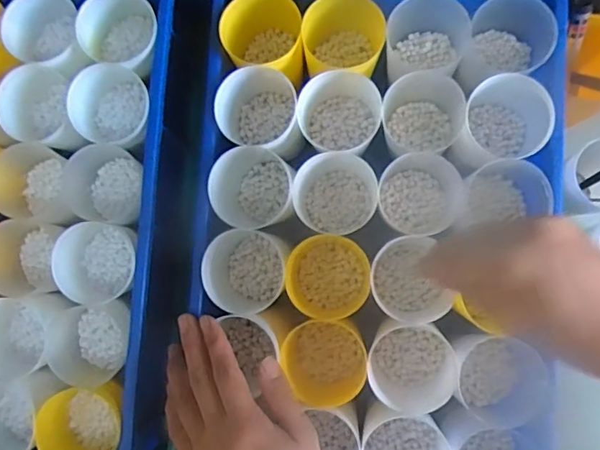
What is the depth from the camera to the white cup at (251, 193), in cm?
42.7
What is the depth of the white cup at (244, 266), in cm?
42.2
